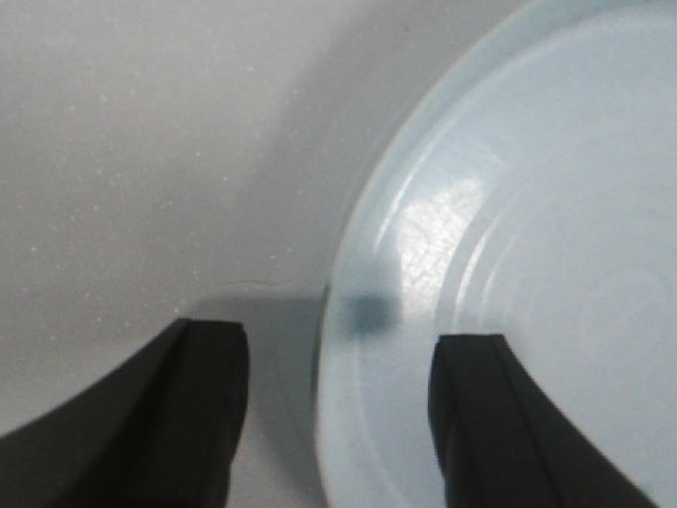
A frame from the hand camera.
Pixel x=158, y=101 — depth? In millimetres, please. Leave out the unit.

123

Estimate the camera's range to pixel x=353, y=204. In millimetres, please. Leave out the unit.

138

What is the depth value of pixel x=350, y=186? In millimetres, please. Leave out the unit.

137

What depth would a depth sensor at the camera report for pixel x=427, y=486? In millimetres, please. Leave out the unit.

162

